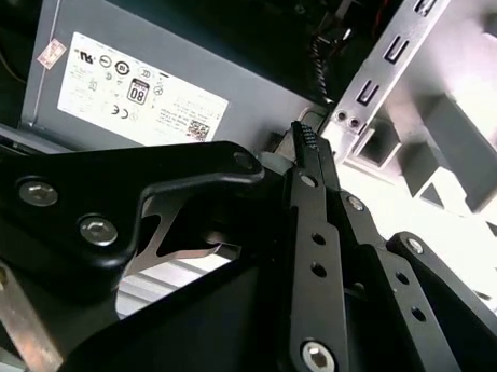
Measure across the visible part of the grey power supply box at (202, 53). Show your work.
True size: about 15.6 cm
Edge pixels: (35, 52), (308, 54)
Size in pixels = sqrt((308 - 35)^2 + (54 - 52)^2) = 273 px
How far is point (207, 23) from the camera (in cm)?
23.1
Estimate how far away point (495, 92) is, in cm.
35.6
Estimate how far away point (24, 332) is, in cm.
7.2
